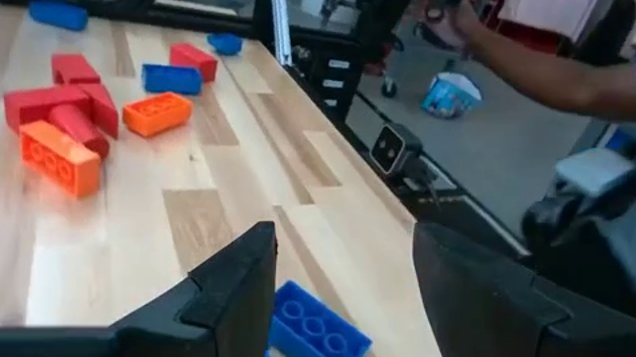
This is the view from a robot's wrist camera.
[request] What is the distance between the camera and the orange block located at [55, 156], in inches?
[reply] 12.6
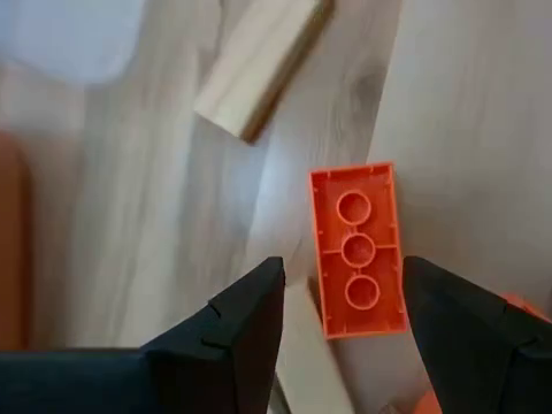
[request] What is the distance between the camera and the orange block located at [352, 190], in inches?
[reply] 5.6
